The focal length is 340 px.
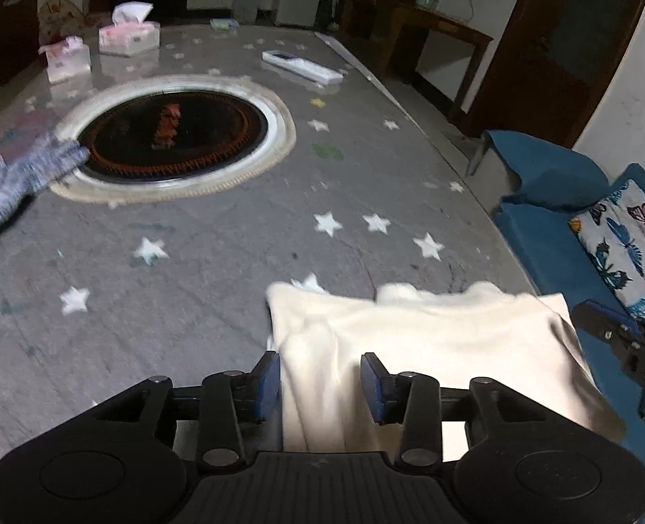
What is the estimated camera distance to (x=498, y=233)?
34.0 cm

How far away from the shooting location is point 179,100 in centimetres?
39.8

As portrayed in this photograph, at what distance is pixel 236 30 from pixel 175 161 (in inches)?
24.51

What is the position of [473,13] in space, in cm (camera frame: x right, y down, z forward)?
(110.2, -183.8, 181.5)

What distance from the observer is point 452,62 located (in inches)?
85.90

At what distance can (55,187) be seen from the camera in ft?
0.82

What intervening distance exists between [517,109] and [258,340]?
91.50 inches

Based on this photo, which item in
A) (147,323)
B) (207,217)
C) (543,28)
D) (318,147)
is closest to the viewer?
(147,323)

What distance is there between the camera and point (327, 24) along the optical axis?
3.61m

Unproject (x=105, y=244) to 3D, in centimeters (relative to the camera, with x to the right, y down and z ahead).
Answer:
(-16.6, -1.5, 22.3)

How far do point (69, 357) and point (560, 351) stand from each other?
0.35 metres

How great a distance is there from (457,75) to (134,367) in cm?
274.0

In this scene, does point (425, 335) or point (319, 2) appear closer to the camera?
point (425, 335)

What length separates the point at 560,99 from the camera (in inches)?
57.53

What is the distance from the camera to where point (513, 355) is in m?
0.21

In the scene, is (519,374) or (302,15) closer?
(519,374)

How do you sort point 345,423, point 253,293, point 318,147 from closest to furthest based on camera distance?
point 345,423 → point 253,293 → point 318,147

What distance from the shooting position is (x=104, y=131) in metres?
0.33

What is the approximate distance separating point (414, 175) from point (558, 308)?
212mm

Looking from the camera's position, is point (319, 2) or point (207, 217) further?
point (319, 2)

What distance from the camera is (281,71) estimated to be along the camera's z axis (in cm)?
51.4

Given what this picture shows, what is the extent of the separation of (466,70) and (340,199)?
2412 millimetres

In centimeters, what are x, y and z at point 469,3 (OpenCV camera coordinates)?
(109.2, -194.5, 181.5)
